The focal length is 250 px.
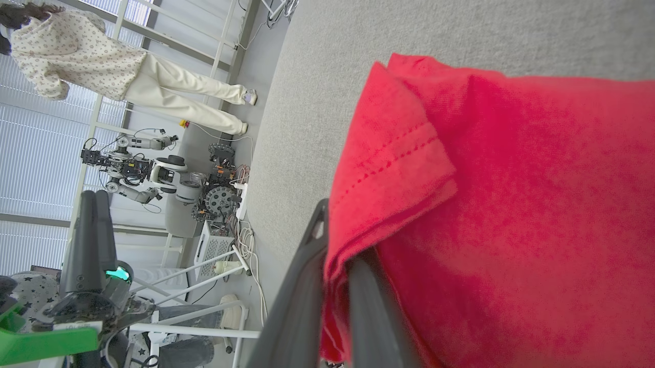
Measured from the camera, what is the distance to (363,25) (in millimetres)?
235

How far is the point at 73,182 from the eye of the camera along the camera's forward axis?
6.987ft

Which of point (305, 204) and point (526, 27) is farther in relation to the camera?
point (305, 204)

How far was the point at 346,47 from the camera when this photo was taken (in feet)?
0.831

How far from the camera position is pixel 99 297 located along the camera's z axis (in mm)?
215

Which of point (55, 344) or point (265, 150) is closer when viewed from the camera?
point (55, 344)

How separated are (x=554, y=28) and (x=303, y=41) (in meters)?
0.319

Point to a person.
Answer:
(77, 67)

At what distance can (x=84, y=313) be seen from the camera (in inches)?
7.97

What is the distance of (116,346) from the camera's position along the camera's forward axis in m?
0.235

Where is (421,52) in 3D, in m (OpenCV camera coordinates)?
(0.066, -0.090, 0.169)

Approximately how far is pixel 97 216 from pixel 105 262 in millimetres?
43

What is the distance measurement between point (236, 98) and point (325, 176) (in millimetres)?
2211

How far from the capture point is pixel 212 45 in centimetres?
251.9

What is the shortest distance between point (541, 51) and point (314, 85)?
8.87 inches

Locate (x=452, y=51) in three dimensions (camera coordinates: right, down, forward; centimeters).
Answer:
(7.7, -8.0, 15.0)

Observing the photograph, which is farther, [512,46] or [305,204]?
[305,204]

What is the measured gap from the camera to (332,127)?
247 mm
